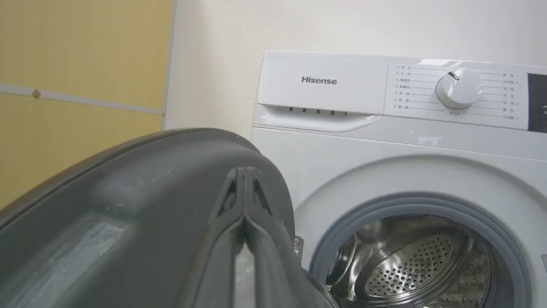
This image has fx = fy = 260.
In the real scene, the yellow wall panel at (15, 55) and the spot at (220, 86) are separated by 63.1 centimetres, point to point.
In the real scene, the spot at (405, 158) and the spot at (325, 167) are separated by 12.2 centimetres, point to point.
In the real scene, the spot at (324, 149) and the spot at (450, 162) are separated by 18.8 centimetres, point to point.
